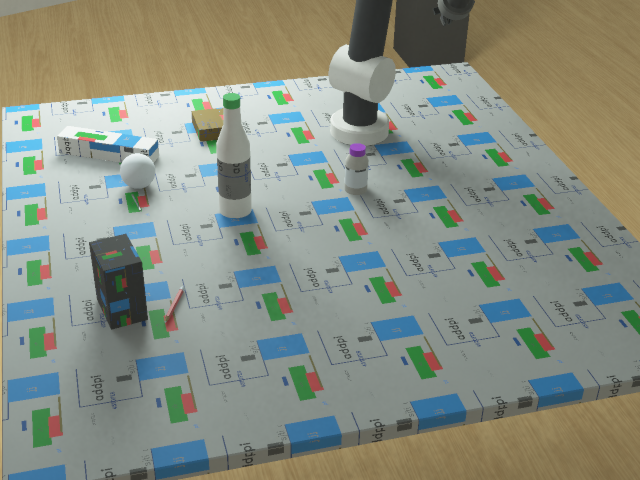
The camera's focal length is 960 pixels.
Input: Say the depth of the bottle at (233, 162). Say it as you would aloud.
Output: Six feet.
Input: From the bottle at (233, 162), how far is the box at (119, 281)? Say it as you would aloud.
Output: One foot.
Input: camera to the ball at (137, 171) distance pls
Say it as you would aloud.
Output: Six feet.
